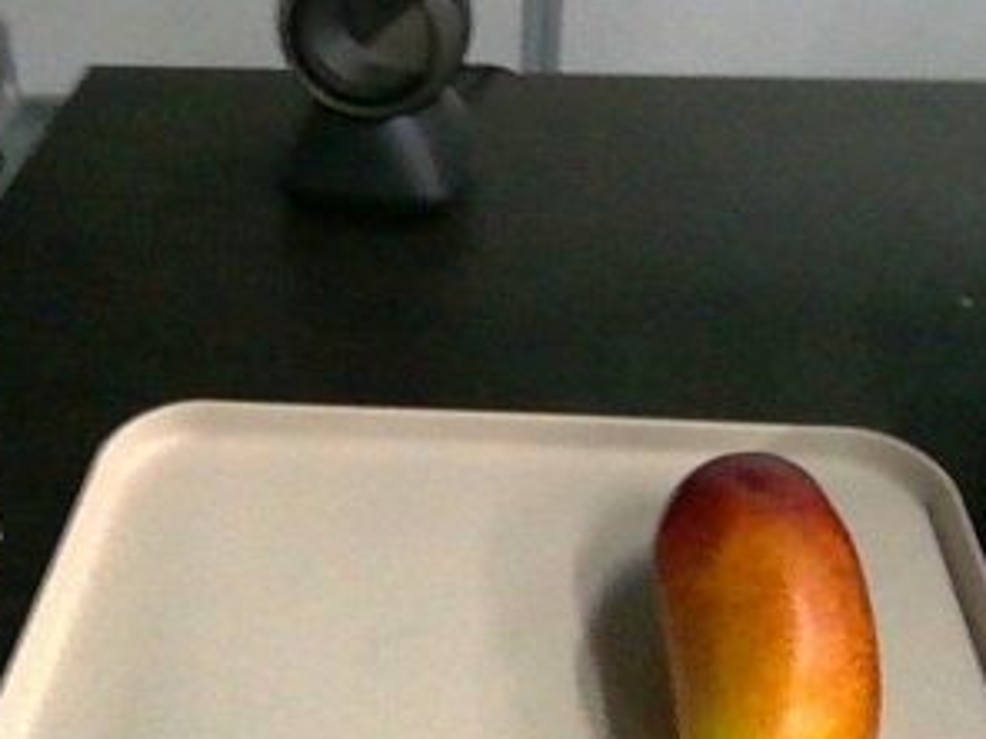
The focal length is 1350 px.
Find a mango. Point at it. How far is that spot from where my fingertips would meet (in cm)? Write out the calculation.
Where the fingertips would meet: pixel (523, 488), depth ≈ 10.0 cm
Mango: pixel (767, 634), depth ≈ 35.3 cm
Ahead = object depth - fingertip depth = 35.3 - 10.0 = 25.3 cm
Right of the fingertips ≈ 8.7 cm
Down from the fingertips ≈ 9.6 cm
Distance = √(ahead² + right² + down²) = √(25.3² + 8.7² + 9.6²) = 28.4 cm
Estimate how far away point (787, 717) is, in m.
0.341
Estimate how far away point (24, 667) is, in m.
0.411
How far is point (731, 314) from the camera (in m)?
0.571
